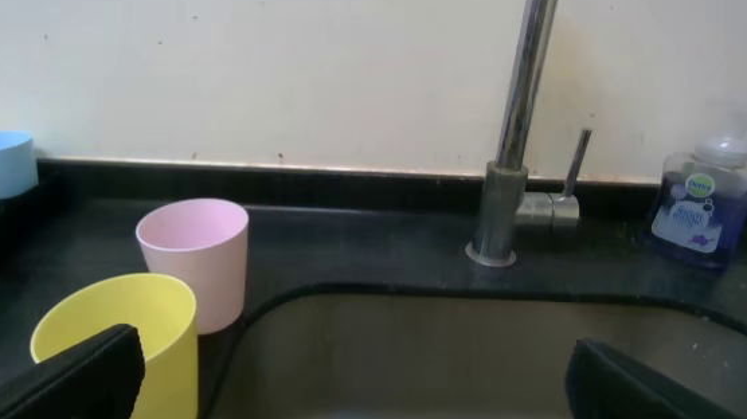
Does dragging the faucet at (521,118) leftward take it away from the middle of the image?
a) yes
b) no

b) no

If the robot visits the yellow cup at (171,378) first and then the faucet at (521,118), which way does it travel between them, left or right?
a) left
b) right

b) right

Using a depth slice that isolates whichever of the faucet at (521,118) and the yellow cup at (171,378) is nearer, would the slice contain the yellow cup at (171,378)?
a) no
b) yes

b) yes

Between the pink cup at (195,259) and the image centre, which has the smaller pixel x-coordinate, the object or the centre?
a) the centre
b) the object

b) the object

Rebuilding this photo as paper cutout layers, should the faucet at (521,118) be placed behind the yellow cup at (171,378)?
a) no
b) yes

b) yes

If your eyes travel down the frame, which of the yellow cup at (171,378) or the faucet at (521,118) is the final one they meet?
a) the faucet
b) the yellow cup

b) the yellow cup

